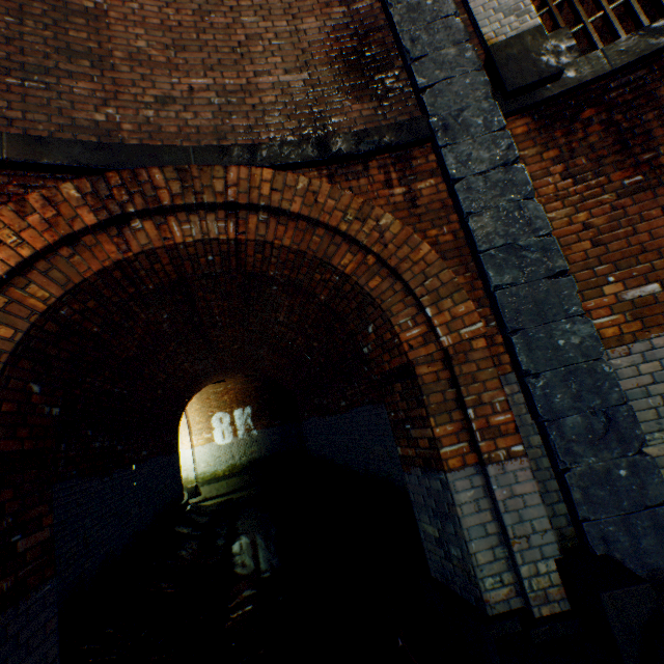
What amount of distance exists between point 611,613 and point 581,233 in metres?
2.94

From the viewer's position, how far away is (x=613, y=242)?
305 cm

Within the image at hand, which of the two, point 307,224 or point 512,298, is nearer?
point 512,298

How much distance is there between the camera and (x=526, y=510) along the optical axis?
264cm

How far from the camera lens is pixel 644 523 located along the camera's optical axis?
8.13 feet

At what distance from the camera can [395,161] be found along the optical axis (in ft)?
11.6

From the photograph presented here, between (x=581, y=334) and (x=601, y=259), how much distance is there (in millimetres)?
823

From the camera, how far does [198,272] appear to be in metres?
3.68

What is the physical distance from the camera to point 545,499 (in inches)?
108

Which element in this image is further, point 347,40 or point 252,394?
point 252,394

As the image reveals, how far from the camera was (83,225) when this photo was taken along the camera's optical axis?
2672mm

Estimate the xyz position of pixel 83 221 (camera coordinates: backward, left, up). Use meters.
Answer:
(-2.68, 2.00, 0.89)

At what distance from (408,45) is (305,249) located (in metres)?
2.57

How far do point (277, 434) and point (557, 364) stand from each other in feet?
52.1

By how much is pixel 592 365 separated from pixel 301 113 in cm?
377

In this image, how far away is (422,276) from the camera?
3.09m

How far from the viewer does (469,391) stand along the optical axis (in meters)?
2.87

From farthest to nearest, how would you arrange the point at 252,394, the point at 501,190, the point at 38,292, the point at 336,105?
the point at 252,394 → the point at 336,105 → the point at 501,190 → the point at 38,292

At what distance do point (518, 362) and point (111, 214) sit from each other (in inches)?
144

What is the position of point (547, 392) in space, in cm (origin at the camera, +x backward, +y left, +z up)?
(-274, -178, -50)

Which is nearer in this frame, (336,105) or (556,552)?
(556,552)

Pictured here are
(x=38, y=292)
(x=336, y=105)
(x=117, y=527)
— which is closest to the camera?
(x=38, y=292)

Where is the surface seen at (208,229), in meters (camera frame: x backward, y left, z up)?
(-3.14, 1.17, 0.97)
